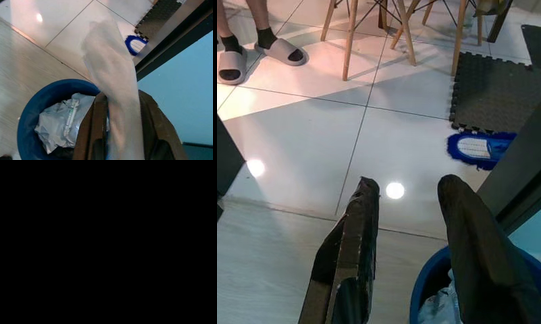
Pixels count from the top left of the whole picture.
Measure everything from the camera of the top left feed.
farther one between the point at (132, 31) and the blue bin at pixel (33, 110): the point at (132, 31)
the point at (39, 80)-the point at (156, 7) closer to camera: the point at (39, 80)
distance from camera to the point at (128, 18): 1015 mm
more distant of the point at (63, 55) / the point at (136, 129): the point at (63, 55)
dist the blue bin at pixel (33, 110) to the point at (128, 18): 851 mm
